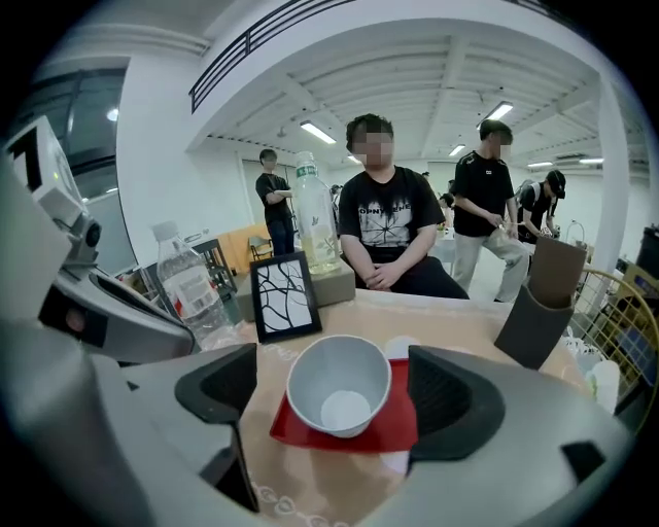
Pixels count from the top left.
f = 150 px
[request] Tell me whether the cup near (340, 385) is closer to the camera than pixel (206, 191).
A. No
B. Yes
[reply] B
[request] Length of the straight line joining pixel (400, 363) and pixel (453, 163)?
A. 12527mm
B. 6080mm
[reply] B
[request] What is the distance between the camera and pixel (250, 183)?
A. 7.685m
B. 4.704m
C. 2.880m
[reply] C
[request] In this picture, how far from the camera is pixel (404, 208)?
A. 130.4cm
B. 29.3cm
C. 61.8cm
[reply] C
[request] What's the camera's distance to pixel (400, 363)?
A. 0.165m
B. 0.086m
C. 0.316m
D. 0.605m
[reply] A
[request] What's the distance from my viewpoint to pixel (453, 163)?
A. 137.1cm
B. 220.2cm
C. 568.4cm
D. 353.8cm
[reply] D
